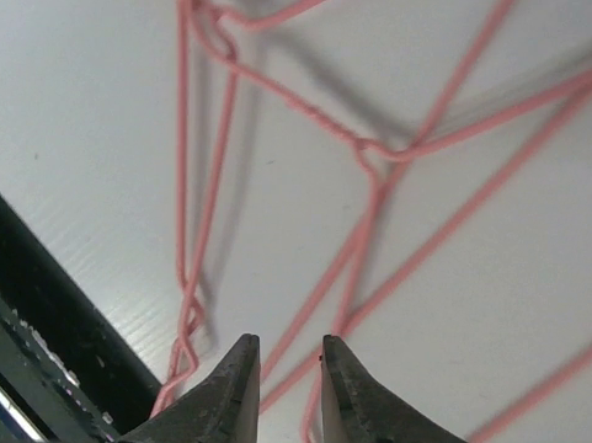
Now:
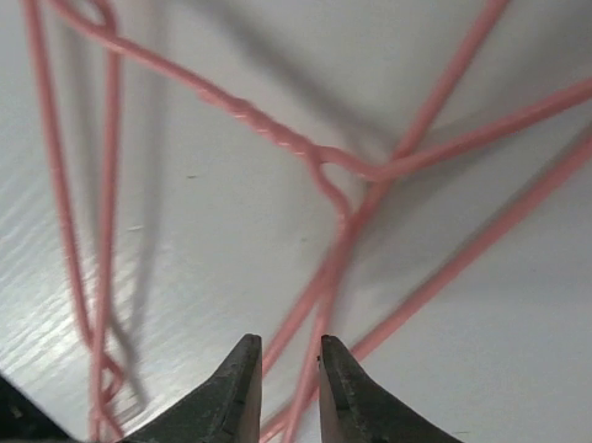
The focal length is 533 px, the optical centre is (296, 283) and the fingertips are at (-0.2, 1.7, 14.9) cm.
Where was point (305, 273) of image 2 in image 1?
[345, 232]
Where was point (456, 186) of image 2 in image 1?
[452, 165]
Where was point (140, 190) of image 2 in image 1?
[236, 171]
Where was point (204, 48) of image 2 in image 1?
[289, 75]
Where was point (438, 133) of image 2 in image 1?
[442, 126]
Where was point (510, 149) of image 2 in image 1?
[490, 139]
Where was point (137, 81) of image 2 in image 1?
[244, 95]
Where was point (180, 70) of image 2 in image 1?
[273, 86]
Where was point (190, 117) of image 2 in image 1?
[276, 119]
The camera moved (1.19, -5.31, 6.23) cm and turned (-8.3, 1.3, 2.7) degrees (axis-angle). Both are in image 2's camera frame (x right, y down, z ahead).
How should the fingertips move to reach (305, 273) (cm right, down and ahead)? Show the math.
In image 1: (345, 232)
Lens distortion: small
Without the rotation = (345, 232) rotated by (8.3, -1.3, -2.7) degrees = (330, 151)
Disparity in y = 151 − 273 = -122 px
Pixels from centre = 151 − 283 = -132 px
Depth = (focal length × move down − pixels from centre × move ahead) / disparity = (533 × (-5.31) − (-132) × 6.23) / (-122) = (-2830.23 − (-822.36)) / (-122) = -2007.87 / (-122) = 16.5 cm
Right of the camera = (x − centre x) × depth / focal length = (305 − 296) × 16.5 / 533 = 0.3 cm
Down from the camera = (y − centre y) × depth / focal length = (273 − 283) × 16.5 / 533 = -0.3 cm
From the fingertips = (right, down, depth) − fingertips = (0.3, -0.3, 16.5) − (-0.2, 1.7, 14.9) = (0.5, -2.0, 1.6) cm
Between the fingers? no
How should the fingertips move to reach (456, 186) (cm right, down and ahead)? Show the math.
In image 1: (452, 165)
Lens distortion: small
Without the rotation = (452, 165) rotated by (8.3, -1.3, -2.7) degrees = (438, 74)
Disparity in y = 74 − 186 = -112 px
Pixels from centre = 74 − 283 = -209 px
Depth = (focal length × move down − pixels from centre × move ahead) / disparity = (533 × (-5.31) − (-209) × 6.23) / (-112) = (-2830.23 − (-1302.07)) / (-112) = -1528.16 / (-112) = 13.6 cm
Right of the camera = (x − centre x) × depth / focal length = (456 − 296) × 13.6 / 533 = 4.1 cm
Down from the camera = (y − centre y) × depth / focal length = (186 − 283) × 13.6 / 533 = -2.5 cm
From the fingertips = (right, down, depth) − fingertips = (4.1, -2.5, 13.6) − (-0.2, 1.7, 14.9) = (4.3, -4.2, -1.3) cm
Between the fingers? no
